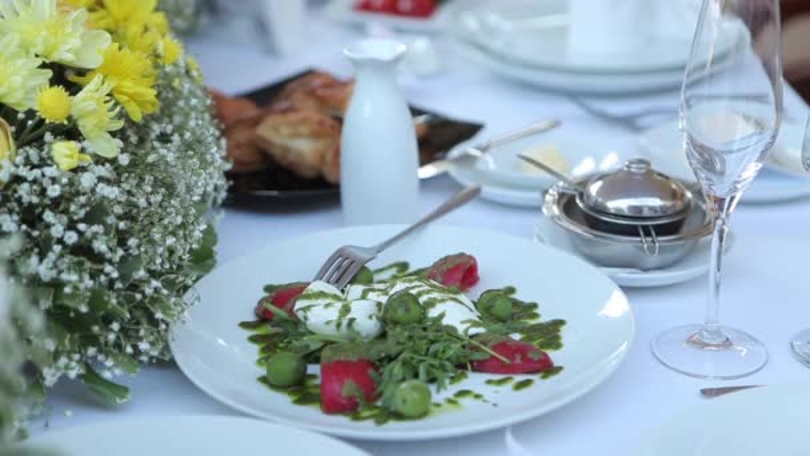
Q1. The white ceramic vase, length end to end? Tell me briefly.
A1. 13.6cm, roughly.

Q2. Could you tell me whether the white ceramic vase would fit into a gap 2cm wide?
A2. no

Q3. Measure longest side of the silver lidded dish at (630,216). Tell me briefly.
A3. I'd guess 11.6cm.

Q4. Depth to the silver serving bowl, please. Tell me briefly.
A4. Roughly 118.6cm from the viewpoint.

